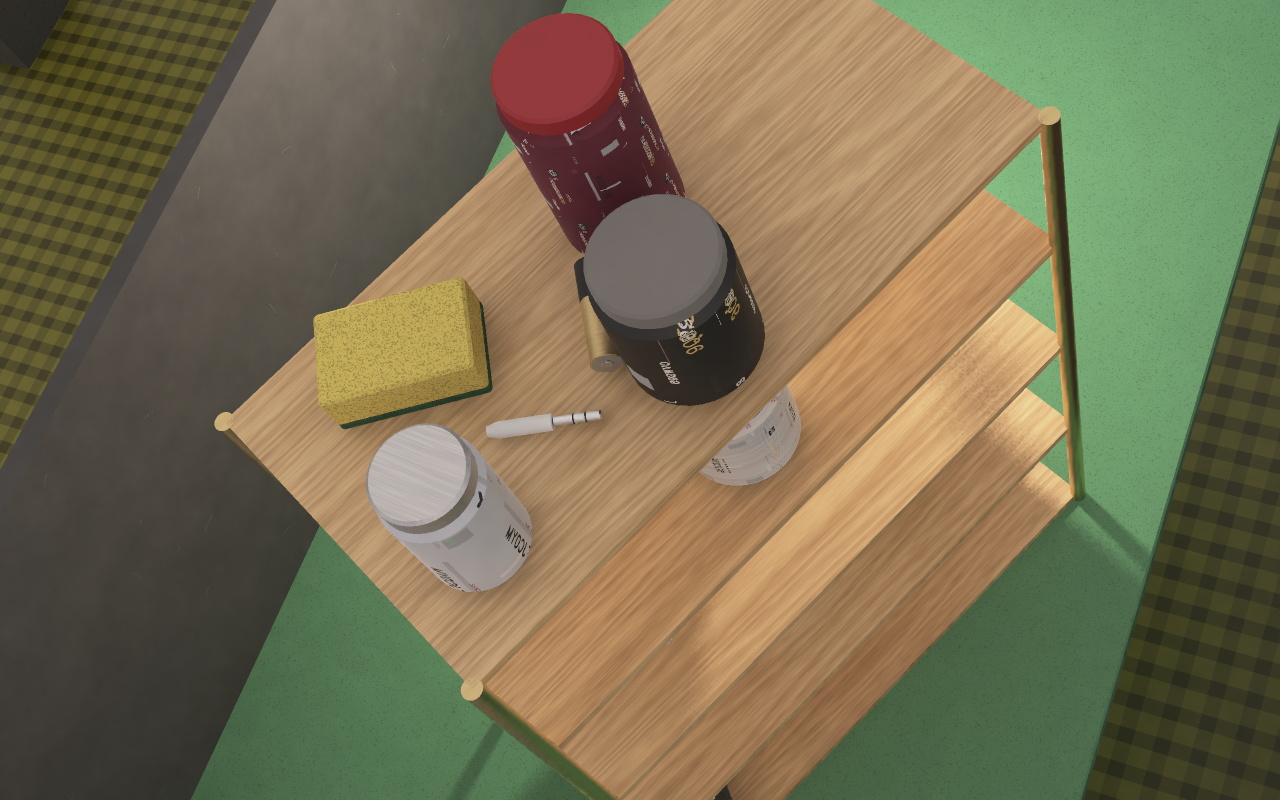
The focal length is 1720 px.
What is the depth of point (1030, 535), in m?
1.522
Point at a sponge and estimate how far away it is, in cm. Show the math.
Location: (402, 353)
Opposite edges: (317, 374), (485, 331)
Size in the image = √((485 − 317)² + (374 − 331)²) = 173 px
Real size ≈ 10.3 cm
Distance from the camera = focal length × real size ÷ size in the image = 1720 × 10.3 ÷ 173 = 102.4 cm
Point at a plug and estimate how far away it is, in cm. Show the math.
Location: (539, 423)
Opposite edges: (486, 431), (602, 414)
Size in the image = √((602 − 486)² + (431 − 414)²) = 117 px
Real size ≈ 7.1 cm
Distance from the camera = focal length × real size ÷ size in the image = 1720 × 7.1 ÷ 117 = 104.4 cm
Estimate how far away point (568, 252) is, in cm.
106.1
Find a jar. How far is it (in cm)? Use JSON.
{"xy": [674, 299], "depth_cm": 90.0}
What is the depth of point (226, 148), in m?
1.445
